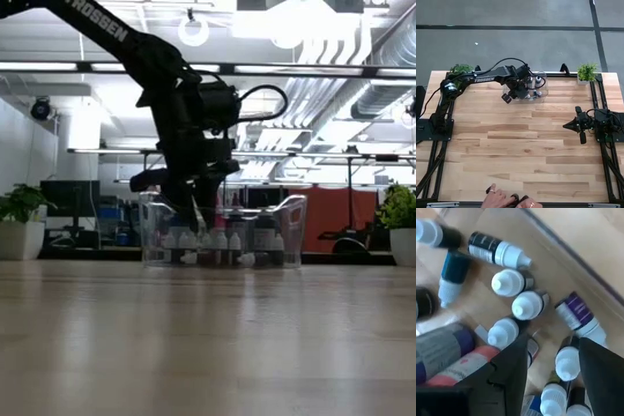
The distance from the camera to the white-capped bottle near 568,361 is 123 millimetres.
The depth of the food coloring bottles near 514,282 is 128 millimetres.
Taking depth into account, the food coloring bottles near 514,282 and the white-capped bottle near 568,361 are 60 millimetres apart.
Relative to the camera, the spot at 557,262 sits at a depth of 152 millimetres.
The spot at 524,258 sits 144 millimetres from the camera.
